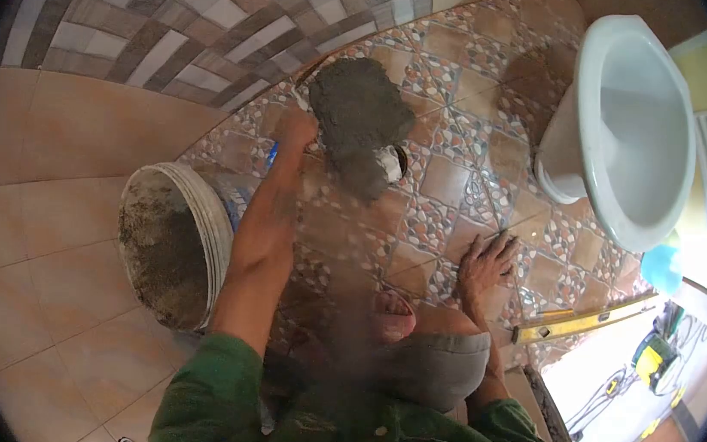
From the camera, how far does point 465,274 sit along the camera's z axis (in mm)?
544

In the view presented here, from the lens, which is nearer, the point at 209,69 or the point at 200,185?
the point at 200,185

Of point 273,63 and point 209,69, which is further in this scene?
point 273,63

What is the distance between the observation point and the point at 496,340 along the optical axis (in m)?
0.54

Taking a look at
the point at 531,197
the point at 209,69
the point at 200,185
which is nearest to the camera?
the point at 200,185

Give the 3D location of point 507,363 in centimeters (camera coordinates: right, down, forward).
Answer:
(41.6, 38.9, 55.0)

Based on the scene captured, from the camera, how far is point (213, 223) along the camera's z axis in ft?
1.12

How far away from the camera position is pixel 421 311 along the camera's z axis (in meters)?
0.58

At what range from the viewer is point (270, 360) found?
70.8cm

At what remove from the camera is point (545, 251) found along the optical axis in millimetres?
488

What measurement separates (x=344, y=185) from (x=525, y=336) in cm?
59.4

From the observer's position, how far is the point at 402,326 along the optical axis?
599mm

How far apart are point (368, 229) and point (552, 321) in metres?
0.54

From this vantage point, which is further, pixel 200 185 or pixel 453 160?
pixel 453 160

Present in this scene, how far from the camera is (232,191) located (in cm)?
43.9

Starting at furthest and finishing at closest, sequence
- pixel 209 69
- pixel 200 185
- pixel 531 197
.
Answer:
pixel 531 197, pixel 209 69, pixel 200 185

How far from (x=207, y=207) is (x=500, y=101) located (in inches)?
23.56

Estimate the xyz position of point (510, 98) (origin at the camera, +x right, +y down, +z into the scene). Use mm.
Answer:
(346, -269, 463)

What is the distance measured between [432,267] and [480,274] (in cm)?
11.5

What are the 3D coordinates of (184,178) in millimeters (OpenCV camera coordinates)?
(-249, -61, 330)

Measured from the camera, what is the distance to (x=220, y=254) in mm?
343

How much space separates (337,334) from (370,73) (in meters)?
0.64

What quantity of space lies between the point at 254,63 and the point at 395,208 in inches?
17.59
